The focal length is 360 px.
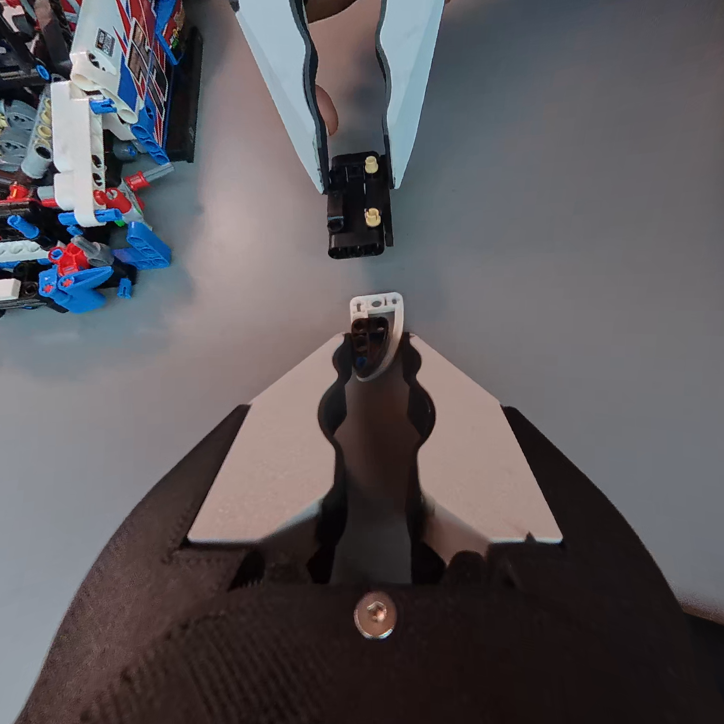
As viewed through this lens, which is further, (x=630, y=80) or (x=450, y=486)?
(x=630, y=80)

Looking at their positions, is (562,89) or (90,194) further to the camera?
(562,89)

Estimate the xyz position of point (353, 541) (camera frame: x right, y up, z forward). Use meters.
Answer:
(-0.003, -0.069, 0.134)

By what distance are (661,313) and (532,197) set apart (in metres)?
0.079

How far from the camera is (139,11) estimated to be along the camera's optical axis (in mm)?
190

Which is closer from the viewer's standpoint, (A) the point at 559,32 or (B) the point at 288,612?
(B) the point at 288,612

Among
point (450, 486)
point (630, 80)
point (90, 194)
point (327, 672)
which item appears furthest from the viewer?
point (630, 80)

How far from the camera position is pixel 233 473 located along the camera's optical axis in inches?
3.01

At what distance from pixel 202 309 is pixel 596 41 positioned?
0.849 feet

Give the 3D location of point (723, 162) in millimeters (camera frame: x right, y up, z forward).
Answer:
(175, 96, 166)

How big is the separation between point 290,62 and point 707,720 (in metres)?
0.196

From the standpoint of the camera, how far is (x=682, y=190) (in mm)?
164

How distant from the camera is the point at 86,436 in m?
0.159

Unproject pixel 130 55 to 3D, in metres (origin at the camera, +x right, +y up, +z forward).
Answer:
(-0.109, 0.145, 0.178)

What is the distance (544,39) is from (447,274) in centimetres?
16.0

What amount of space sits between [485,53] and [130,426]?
26.9 cm

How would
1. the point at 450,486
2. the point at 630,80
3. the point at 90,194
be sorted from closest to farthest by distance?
the point at 450,486, the point at 90,194, the point at 630,80

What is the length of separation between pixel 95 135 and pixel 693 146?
0.914 feet

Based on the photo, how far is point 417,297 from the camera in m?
0.163

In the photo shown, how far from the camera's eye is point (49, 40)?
16.1 cm

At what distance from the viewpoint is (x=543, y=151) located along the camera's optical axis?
0.590 ft

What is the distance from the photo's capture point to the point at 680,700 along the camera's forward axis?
0.140ft

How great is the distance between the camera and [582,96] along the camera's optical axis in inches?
7.38
